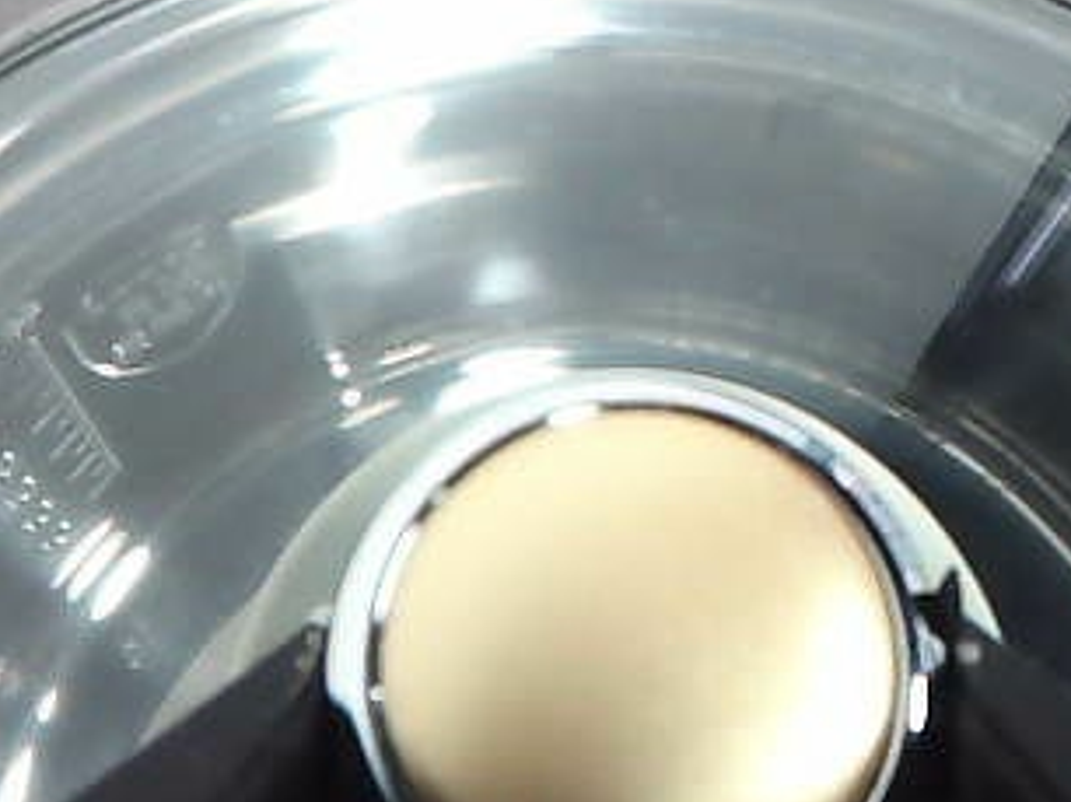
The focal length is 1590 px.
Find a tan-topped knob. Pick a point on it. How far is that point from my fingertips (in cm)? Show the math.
Where the fingertips would meet: pixel (634, 659), depth: about 13.3 cm
Tan-topped knob: pixel (645, 632), depth: about 10.7 cm
Forward = object depth - fingertip depth = 10.7 - 13.3 = -2.6 cm
Right of the fingertips: about 0.1 cm
Down from the fingertips: about -0.7 cm
Distance = sqrt(forward^2 + right^2 + down^2) = sqrt((-2.6)^2 + 0.1^2 + (-0.7)^2) = 2.7 cm
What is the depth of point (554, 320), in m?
0.233
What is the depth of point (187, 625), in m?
0.224
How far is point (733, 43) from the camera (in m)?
0.222
